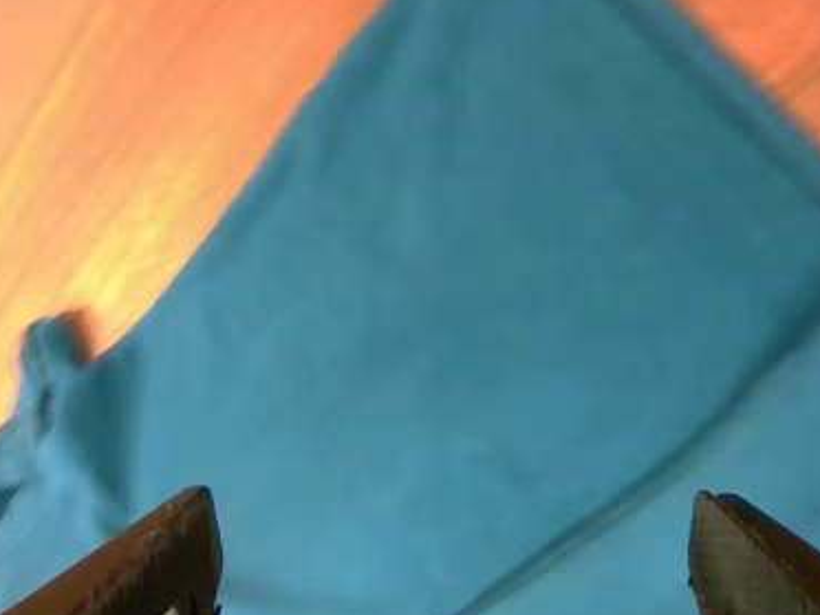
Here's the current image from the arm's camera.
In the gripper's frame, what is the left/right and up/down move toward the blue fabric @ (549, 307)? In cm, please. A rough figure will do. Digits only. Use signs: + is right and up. (3, -7)
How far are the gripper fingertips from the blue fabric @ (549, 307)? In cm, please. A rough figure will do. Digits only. 21
